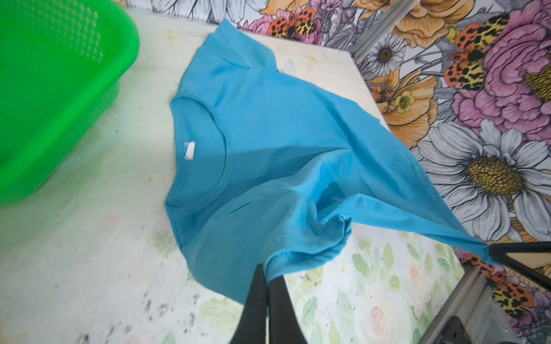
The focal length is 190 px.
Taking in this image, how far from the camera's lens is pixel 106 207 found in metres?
0.24

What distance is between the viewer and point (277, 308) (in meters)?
0.07

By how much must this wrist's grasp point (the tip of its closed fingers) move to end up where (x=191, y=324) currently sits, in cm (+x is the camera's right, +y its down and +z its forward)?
(-9.1, 12.7, 13.6)

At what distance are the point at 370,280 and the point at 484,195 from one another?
16.92 inches

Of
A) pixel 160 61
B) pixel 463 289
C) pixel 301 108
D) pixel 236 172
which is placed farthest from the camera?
pixel 463 289

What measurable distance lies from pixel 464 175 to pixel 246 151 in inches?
24.56

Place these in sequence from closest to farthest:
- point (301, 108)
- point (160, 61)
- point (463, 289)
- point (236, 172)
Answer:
point (236, 172) < point (160, 61) < point (301, 108) < point (463, 289)

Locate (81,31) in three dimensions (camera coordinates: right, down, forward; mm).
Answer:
(-242, -162, 249)

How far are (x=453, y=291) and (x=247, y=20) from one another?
2.612ft

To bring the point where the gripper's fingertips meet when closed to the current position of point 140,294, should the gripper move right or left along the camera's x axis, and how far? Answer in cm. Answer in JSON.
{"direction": "left", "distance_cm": 14.5}

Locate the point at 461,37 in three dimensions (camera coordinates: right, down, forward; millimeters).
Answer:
(505, -311, 504)

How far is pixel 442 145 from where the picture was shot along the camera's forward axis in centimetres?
57.2

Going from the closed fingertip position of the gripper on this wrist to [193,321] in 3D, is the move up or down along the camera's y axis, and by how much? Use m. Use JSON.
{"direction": "down", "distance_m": 0.124}

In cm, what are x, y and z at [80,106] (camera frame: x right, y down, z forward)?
(-17.2, -5.0, 17.6)

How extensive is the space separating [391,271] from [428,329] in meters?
0.12

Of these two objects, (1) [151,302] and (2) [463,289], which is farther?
(2) [463,289]

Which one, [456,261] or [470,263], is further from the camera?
[470,263]

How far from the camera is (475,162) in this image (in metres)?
0.52

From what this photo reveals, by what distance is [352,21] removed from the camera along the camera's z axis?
1.983 feet

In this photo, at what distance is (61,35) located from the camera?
0.26m

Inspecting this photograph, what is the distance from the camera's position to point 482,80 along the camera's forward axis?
486mm

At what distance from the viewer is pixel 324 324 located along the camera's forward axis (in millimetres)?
299

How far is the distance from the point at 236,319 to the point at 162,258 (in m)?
0.12

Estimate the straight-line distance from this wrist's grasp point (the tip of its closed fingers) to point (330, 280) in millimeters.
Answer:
291

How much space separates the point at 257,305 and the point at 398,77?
787mm

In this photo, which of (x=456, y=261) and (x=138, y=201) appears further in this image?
(x=456, y=261)

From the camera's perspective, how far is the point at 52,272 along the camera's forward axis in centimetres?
19.8
